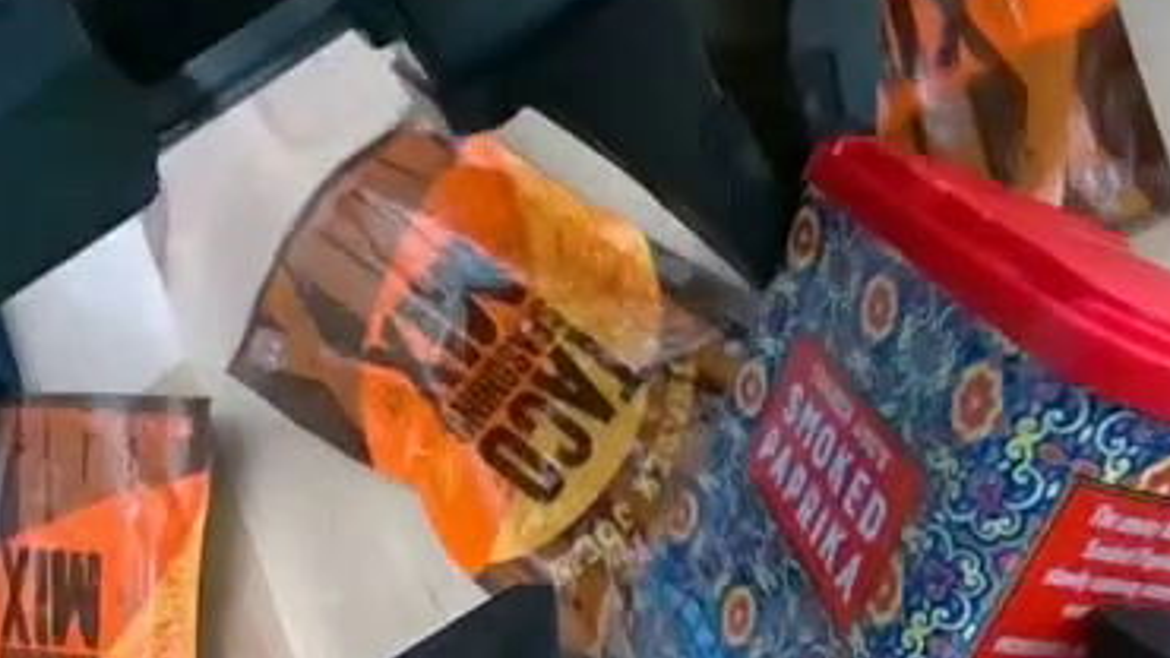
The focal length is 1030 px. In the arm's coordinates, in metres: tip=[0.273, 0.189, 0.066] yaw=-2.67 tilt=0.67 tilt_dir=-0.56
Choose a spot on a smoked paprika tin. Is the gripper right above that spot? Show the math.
Smoked paprika tin: pixel (972, 561)
Spot straight below the gripper: (820, 625)
Error right in the picture ≈ 0.017 m
Error up in the picture ≈ 0.006 m
Picture right, in the arm's axes = (cos(yaw), sin(yaw)) = (cos(-2.67), sin(-2.67)) = (-0.891, -0.454)
Picture up, in the arm's axes = (-sin(yaw), cos(yaw)) = (0.454, -0.891)
Move = error right * picture right + error up * picture up = 0.017 * (-0.891, -0.454) + 0.006 * (0.454, -0.891) = (-0.012, -0.013) m
Target = tip + move = (0.273, 0.189) + (-0.012, -0.013) = (0.261, 0.176) m
Length of the move = sqrt((-0.012)^2 + (-0.013)^2) = 0.018 m
Lined up (within 0.02 m)? 0.018 < 0.02, so yes
